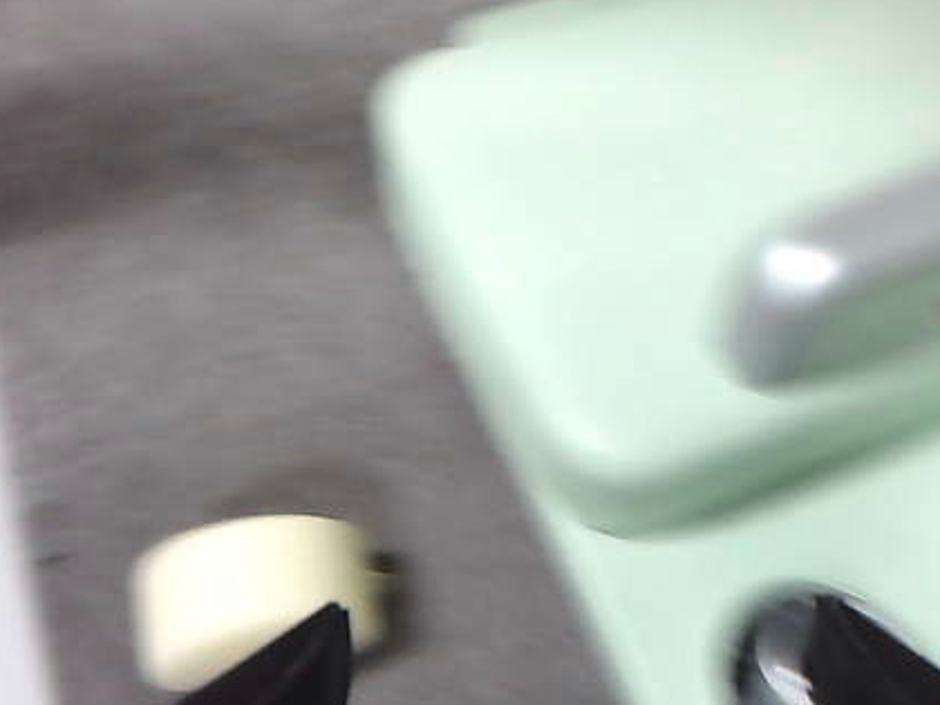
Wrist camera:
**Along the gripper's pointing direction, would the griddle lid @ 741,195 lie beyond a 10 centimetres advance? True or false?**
True

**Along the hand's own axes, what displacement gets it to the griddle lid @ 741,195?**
Right: 4.6 centimetres, up: 2.0 centimetres, forward: 18.6 centimetres

